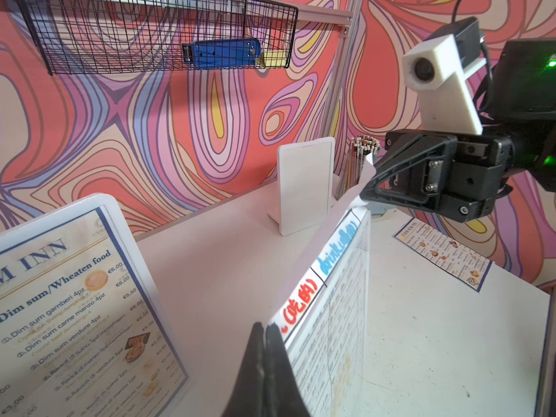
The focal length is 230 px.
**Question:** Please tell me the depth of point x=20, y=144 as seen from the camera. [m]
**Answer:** 0.359

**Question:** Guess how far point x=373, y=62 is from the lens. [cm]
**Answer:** 73.3

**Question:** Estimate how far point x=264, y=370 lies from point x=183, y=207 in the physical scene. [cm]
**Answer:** 64.3

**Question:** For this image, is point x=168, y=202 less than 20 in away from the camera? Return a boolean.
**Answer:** False

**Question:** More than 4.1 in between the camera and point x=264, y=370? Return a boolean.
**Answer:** False

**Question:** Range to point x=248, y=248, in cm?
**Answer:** 57.7

